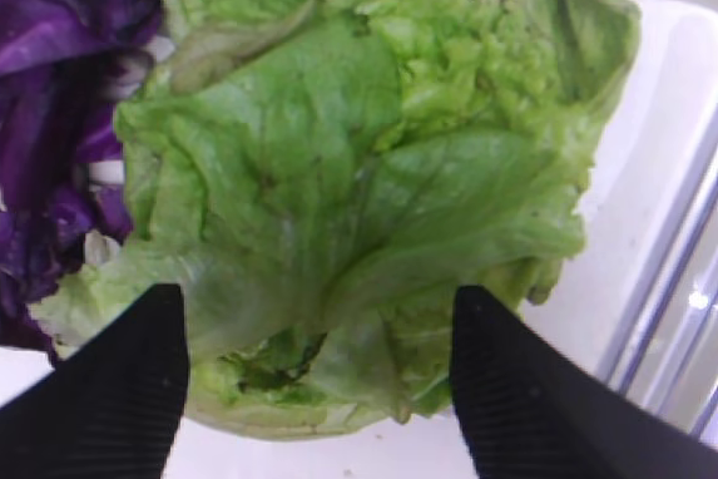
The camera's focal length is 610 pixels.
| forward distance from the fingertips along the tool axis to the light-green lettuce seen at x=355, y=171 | 15mm |
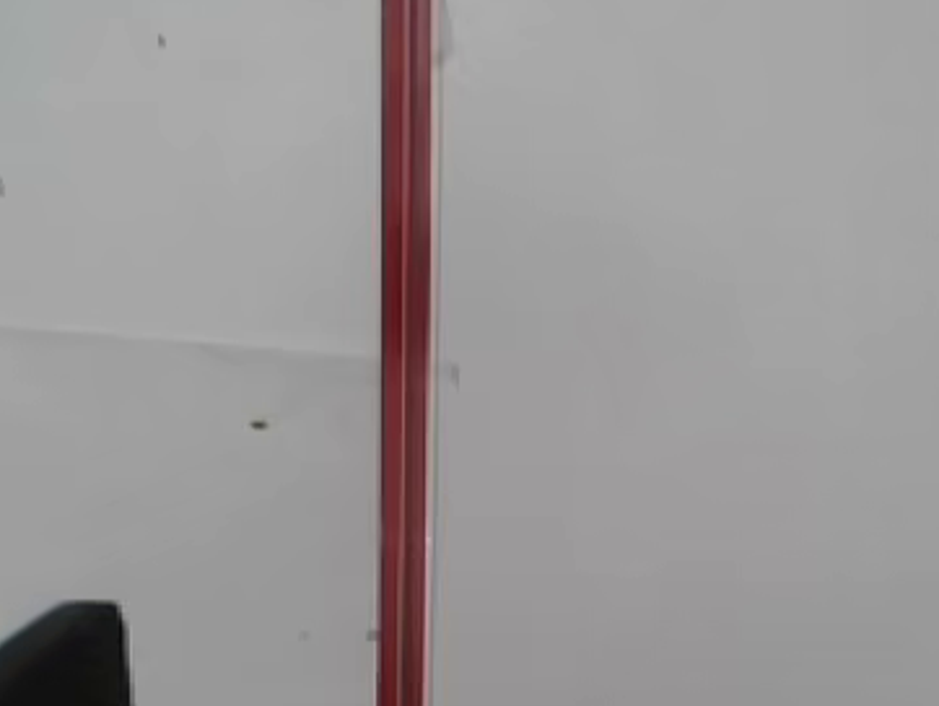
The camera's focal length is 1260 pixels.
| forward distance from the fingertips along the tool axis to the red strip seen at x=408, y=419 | 157mm |
